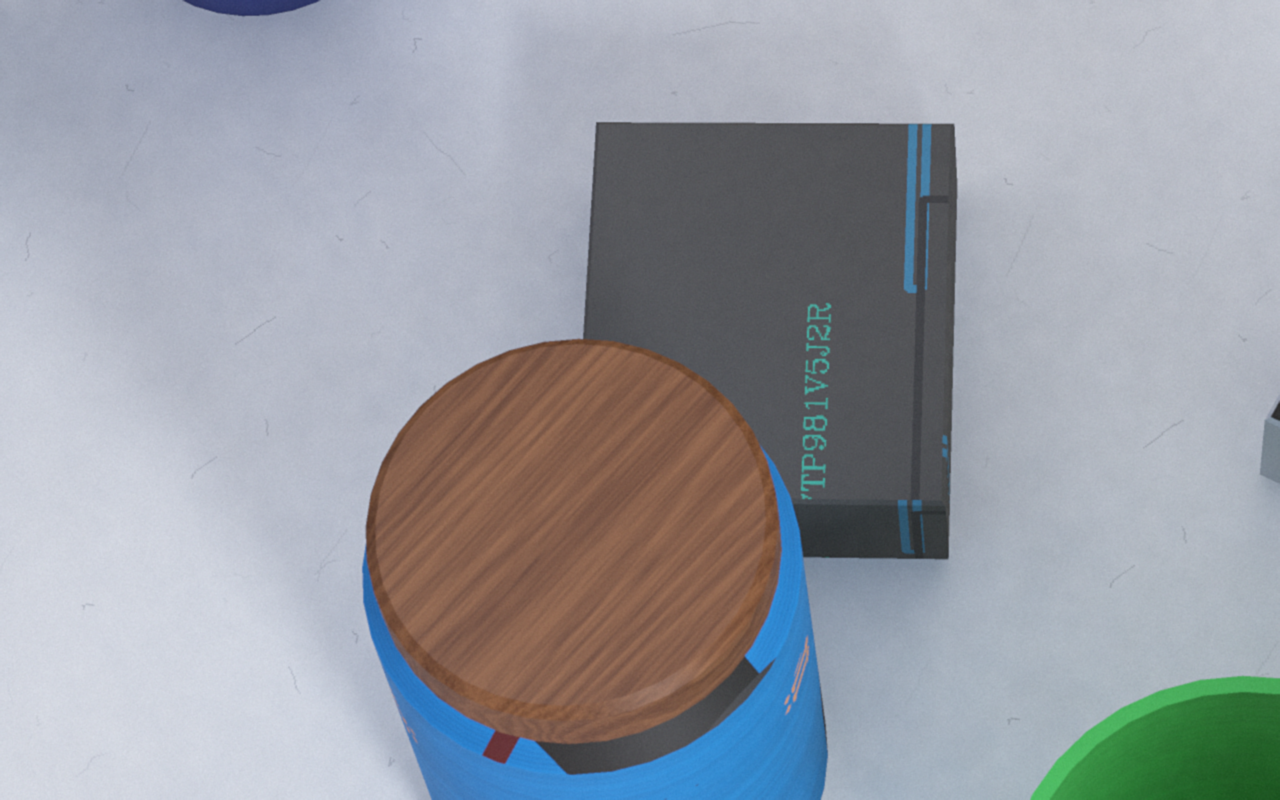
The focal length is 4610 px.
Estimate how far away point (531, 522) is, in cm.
79.2
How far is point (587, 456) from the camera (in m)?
0.796
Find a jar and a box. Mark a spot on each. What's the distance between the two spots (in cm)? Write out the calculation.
Jar: pixel (593, 587), depth ≈ 78.6 cm
Box: pixel (798, 303), depth ≈ 90.8 cm
Gap across the image ≈ 6.4 cm
Depth gap = 90.8 - 78.6 = 12.2 cm
Distance = √(gap across the image² + depth gap²) = √(6.4² + 12.2²) = 13.8 cm
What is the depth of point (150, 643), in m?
0.921
